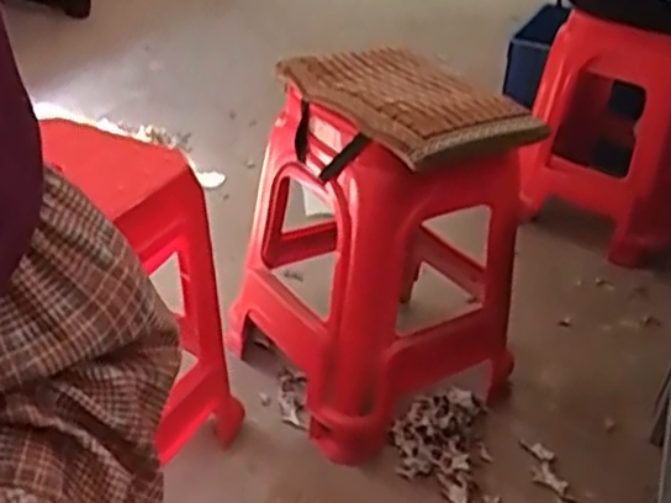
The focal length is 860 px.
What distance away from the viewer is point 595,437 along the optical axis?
56.21 inches

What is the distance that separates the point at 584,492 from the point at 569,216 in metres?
0.794

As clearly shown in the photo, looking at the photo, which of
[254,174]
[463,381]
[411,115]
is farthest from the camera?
[254,174]

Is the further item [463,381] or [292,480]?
[463,381]

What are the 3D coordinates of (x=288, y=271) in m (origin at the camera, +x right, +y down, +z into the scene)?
(-0.097, 0.042, 1.750)

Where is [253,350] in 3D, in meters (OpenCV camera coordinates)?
(-0.152, 0.184, 1.584)

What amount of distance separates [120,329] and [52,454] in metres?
0.051

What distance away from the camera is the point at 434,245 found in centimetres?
159.4

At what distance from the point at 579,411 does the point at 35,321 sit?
1.283 meters

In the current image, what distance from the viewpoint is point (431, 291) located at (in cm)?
166.8

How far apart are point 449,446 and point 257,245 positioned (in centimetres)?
46.3

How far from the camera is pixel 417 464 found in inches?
52.88

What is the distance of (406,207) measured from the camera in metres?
1.196

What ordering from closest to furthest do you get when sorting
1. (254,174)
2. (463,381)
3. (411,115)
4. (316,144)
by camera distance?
(411,115) → (316,144) → (463,381) → (254,174)

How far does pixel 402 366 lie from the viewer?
50.57 inches

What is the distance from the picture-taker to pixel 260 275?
1.436m

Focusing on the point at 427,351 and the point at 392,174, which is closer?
the point at 392,174

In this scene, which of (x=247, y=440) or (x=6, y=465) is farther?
(x=247, y=440)

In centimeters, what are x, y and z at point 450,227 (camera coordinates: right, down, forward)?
(20.0, -4.2, 150.1)

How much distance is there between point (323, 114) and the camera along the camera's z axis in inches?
49.25

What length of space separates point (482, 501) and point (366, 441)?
197 mm

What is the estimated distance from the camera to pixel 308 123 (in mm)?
1286

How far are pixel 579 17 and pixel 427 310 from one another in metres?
0.694
